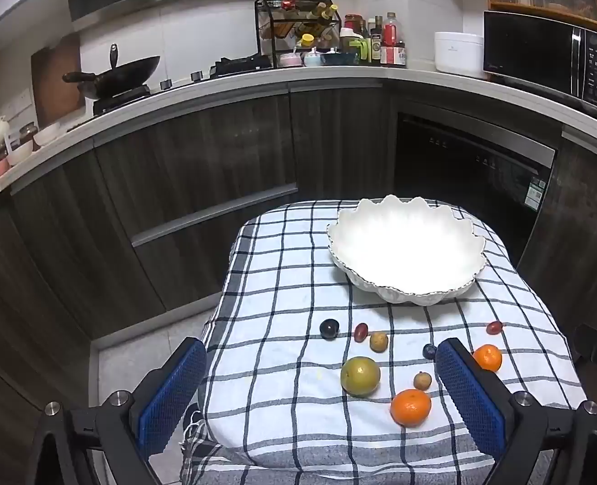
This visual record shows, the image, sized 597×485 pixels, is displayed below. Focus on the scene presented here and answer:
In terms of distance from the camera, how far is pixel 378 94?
2.860 ft

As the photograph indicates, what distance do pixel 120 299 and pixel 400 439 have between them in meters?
0.969

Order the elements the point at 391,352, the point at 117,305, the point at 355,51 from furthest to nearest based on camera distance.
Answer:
1. the point at 355,51
2. the point at 117,305
3. the point at 391,352

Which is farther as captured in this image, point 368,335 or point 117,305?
point 117,305

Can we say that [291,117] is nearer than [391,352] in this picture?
No

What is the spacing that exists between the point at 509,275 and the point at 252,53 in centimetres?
133.4

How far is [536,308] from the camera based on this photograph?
34.1cm

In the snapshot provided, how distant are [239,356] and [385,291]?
221mm

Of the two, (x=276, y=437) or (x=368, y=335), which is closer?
(x=276, y=437)

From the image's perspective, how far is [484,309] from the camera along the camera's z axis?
37.0cm

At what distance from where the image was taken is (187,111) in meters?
0.664

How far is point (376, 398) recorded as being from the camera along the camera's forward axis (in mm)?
289

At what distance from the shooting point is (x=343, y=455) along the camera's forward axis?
0.229m

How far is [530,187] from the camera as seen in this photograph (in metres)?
0.518

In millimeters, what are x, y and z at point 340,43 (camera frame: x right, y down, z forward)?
(165, -881, 992)

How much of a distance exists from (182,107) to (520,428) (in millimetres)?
830

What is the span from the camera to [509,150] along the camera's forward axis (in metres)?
0.544

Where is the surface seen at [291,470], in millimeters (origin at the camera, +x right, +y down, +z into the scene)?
(-14, 248, 230)

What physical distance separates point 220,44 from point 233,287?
3.799 feet

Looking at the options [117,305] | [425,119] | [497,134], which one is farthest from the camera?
[117,305]

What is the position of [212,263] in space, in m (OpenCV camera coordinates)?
(-0.303, 0.071, 0.953)

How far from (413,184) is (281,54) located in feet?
2.407

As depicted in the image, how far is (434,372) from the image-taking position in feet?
0.999
